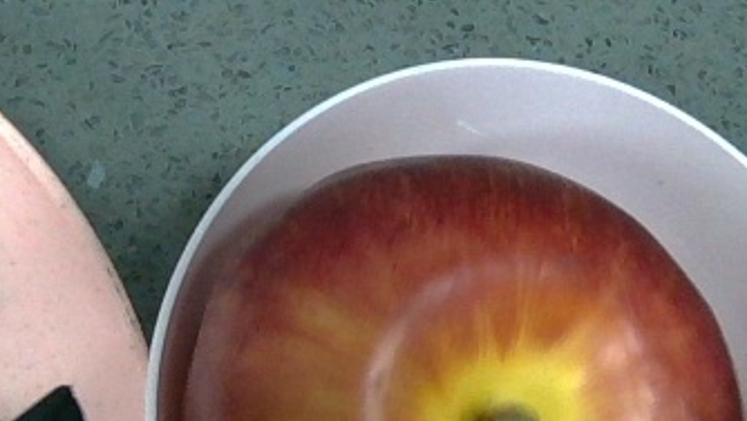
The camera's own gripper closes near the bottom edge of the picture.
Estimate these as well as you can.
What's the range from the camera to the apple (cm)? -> 10
